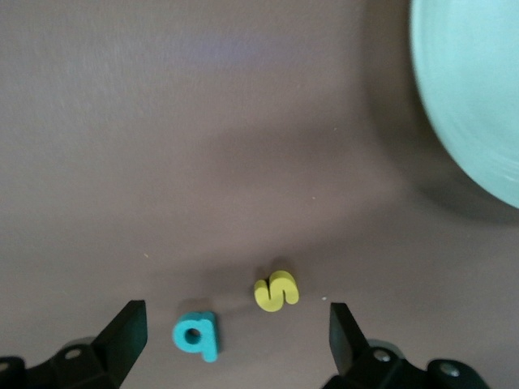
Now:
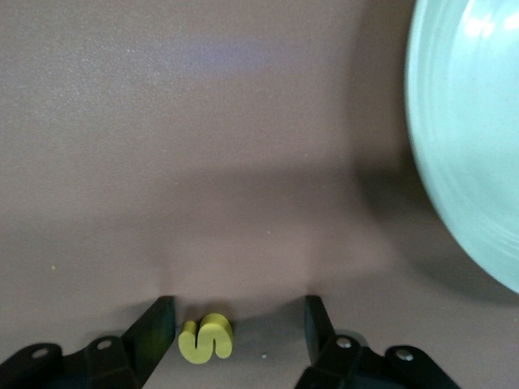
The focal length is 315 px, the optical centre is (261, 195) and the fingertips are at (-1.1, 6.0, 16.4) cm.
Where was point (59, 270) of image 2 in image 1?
[151, 257]
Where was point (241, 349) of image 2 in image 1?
[305, 294]
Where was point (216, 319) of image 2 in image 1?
[282, 274]
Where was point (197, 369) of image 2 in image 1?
[273, 315]
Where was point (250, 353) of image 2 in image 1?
[314, 296]
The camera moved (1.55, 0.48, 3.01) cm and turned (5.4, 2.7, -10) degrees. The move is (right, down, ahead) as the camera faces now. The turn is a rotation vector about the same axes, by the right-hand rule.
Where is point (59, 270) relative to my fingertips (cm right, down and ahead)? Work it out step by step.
Match in image 1: (151, 257)
Lens distortion: small
With the camera's turn undone = (151, 257) rotated by (-5.4, -2.7, 10) degrees = (119, 267)
Parallax in x = 119 − 59 = 60 px
Pixels from centre = 119 − 261 = -142 px
Depth = (focal length × move right − pixels from centre × move ahead) ÷ parallax = (315 × 1.55 − (-142) × 3.01) ÷ 60 = (488.25 − (-427.42)) ÷ 60 = 915.67 ÷ 60 = 15.3 cm
Right of the camera ≈ -10.0 cm
Down from the camera ≈ 3.6 cm
From the fingertips = (right, down, depth) − fingertips = (-10.0, 3.6, 15.3) − (-1.1, 6.0, 16.4) = (-8.9, -2.4, -1.1) cm
Between the fingers? no
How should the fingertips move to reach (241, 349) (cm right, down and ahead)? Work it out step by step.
Match in image 1: (305, 294)
Lens distortion: small
With the camera's turn undone = (305, 294) rotated by (-5.4, -2.7, 10) degrees = (270, 332)
Parallax in x = 270 − 241 = 29 px
Pixels from centre = 270 − 261 = 9 px
Depth = (focal length × move right − pixels from centre × move ahead) ÷ parallax = (315 × 1.55 − 9 × 3.01) ÷ 29 = (488.25 − 27.09) ÷ 29 = 461.16 ÷ 29 = 15.9 cm
Right of the camera = (x − centre x) × depth ÷ focal length = (241 − 261) × 15.9 ÷ 315 = -1.0 cm
Down from the camera = (y − centre y) × depth ÷ focal length = (349 − 195) × 15.9 ÷ 315 = 7.8 cm
From the fingertips = (right, down, depth) − fingertips = (-1.0, 7.8, 15.9) − (-1.1, 6.0, 16.4) = (0.1, 1.8, -0.5) cm
Between the fingers? maybe
